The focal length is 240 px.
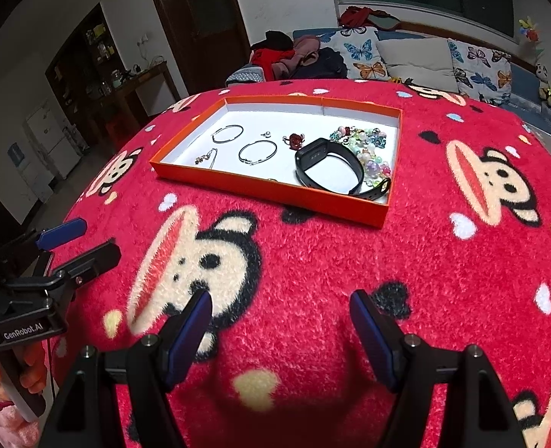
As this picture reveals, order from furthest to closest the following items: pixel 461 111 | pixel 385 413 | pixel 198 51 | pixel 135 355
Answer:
1. pixel 198 51
2. pixel 461 111
3. pixel 385 413
4. pixel 135 355

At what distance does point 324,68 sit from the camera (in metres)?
1.187

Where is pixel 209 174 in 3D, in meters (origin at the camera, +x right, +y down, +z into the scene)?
(-0.070, -0.053, 0.239)

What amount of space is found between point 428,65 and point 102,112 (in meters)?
3.117

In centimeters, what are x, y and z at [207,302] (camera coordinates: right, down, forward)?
(-3.5, 4.0, 11.0)

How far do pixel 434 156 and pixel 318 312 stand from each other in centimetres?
23.3

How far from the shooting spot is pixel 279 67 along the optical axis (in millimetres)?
1214

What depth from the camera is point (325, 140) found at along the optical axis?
0.238 metres

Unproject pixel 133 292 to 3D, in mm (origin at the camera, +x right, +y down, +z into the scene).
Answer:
(-141, 66, 193)

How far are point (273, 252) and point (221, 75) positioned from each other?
248.7 centimetres

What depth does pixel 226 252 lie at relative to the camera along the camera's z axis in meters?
0.200

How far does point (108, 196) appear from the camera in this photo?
0.330 m

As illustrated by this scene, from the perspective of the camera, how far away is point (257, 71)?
1184 mm

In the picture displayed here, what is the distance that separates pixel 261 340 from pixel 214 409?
63 mm

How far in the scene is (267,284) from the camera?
0.567 ft

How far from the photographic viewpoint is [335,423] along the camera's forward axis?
0.327 feet

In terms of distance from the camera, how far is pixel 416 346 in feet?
0.211

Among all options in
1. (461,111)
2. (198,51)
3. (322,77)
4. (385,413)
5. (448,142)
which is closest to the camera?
(385,413)

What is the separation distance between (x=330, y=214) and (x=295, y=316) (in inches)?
3.70

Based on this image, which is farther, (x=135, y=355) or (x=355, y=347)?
(x=355, y=347)

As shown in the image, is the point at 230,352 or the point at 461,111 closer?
the point at 230,352

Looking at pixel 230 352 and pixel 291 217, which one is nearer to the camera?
pixel 230 352

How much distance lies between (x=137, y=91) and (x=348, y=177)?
10.499 feet
